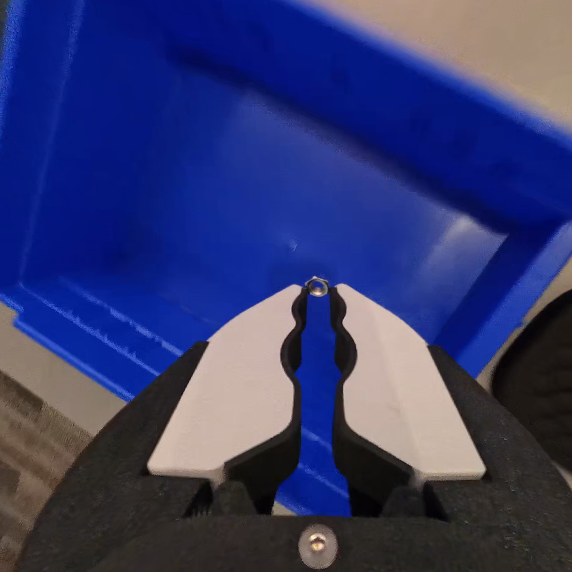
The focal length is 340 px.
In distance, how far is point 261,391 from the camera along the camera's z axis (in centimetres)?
7.9

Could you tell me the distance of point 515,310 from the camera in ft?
0.570

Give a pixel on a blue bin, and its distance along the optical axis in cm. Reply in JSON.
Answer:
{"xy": [181, 134], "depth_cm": 27.8}

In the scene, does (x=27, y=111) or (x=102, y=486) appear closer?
(x=102, y=486)

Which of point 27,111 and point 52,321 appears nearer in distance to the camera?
point 27,111

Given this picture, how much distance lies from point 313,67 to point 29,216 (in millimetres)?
194

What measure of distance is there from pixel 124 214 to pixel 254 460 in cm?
27.2

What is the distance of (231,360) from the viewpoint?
0.089 meters

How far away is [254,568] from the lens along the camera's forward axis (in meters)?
0.045

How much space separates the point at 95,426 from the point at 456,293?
0.371 meters

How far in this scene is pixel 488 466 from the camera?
0.059 metres

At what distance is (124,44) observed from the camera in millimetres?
227

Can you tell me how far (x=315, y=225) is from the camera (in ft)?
0.831

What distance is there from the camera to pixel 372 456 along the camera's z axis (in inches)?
2.49

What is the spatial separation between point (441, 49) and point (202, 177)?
7.29 inches

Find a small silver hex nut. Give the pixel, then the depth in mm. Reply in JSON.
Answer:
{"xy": [316, 287], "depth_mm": 145}

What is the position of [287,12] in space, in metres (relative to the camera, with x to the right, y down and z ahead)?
(0.002, -0.112, 0.148)

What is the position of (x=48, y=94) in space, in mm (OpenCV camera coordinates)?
(-128, -103, 209)
